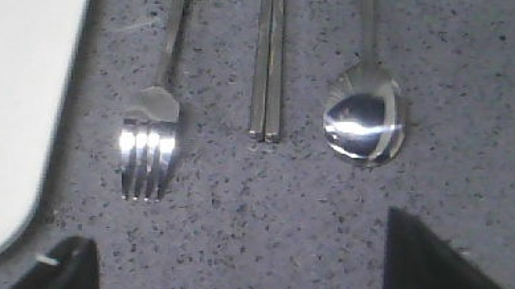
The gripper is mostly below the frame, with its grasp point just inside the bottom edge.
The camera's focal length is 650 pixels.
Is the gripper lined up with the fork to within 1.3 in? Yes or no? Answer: No.
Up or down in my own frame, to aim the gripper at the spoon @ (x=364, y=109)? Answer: Down.
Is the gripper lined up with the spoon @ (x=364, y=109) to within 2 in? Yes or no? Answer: No.
